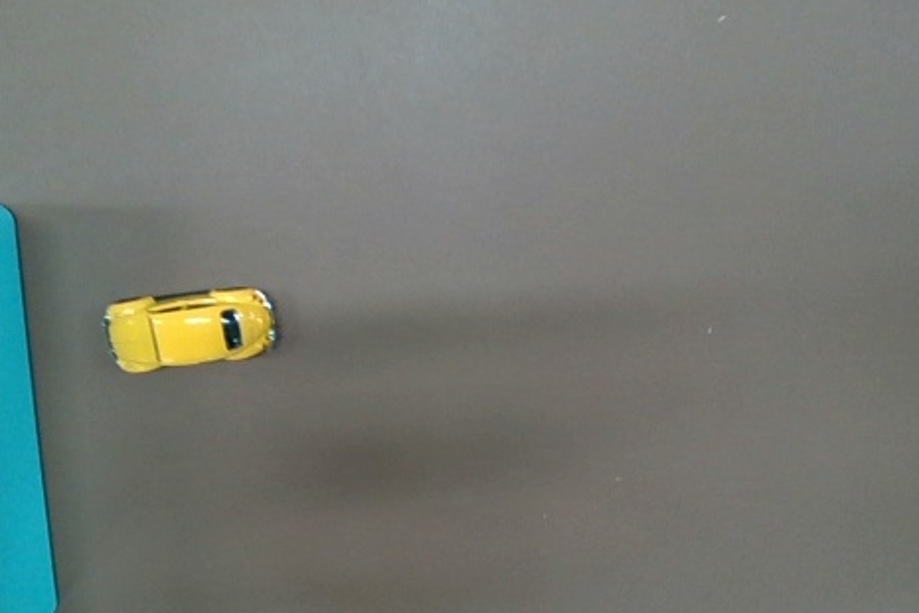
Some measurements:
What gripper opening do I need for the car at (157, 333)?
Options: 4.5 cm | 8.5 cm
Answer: 4.5 cm
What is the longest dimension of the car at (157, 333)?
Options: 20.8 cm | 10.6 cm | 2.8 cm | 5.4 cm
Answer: 10.6 cm
